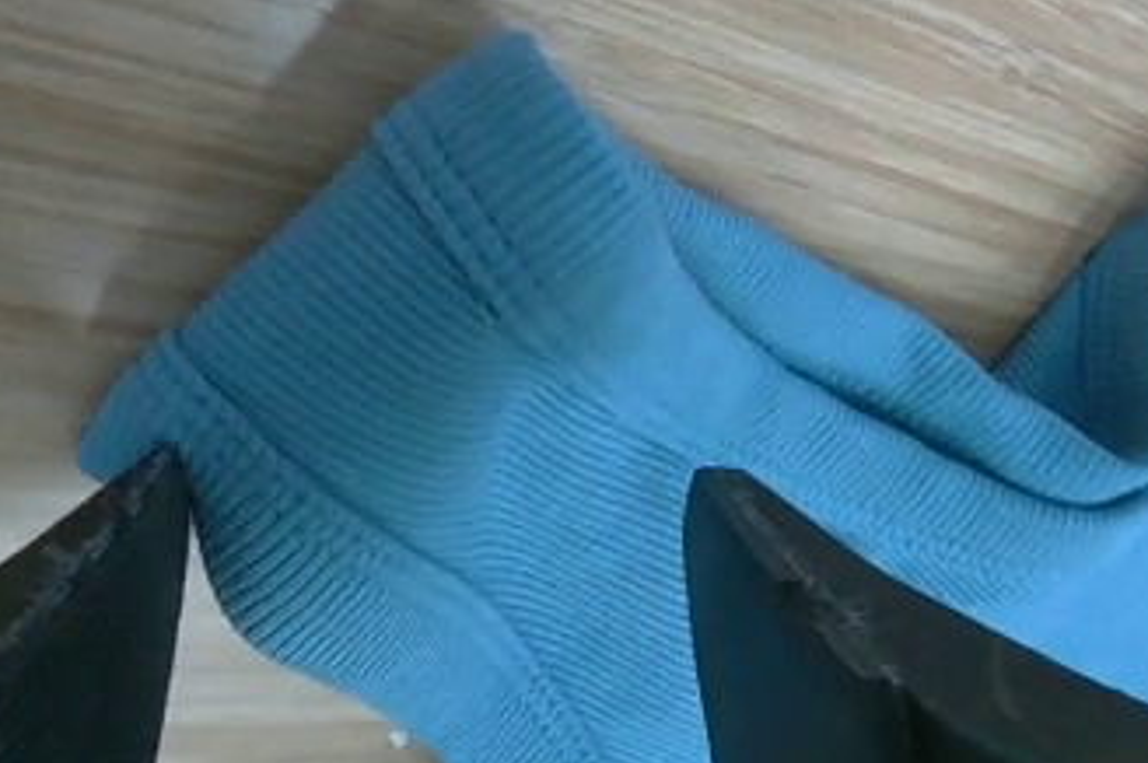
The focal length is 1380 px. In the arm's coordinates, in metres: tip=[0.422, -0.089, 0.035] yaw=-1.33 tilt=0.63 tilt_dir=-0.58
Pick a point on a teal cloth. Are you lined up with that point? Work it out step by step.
Teal cloth: pixel (446, 407)
Going straight down, the gripper lands at: (429, 460)
Error right in the image ≈ 0.002 m
Error up in the image ≈ 0.006 m
Image right, in the arm's axes = (cos(yaw), sin(yaw)) = (cos(-1.33), sin(-1.33)) = (0.238, -0.971)
Image up, in the arm's axes = (-sin(yaw), cos(yaw)) = (0.971, 0.238)
Move = error right × image right + error up × image up = 0.002 × (0.238, -0.971) + 0.006 × (0.971, 0.238) = (0.006, -0.001) m
Target = tip + move = (0.422, -0.089) + (0.006, -0.001) = (0.428, -0.090) m
Distance to move = √(0.006² + (-0.001)²) = 0.006 m
Lined up (within 0.02 m)? 0.006 < 0.02, so yes
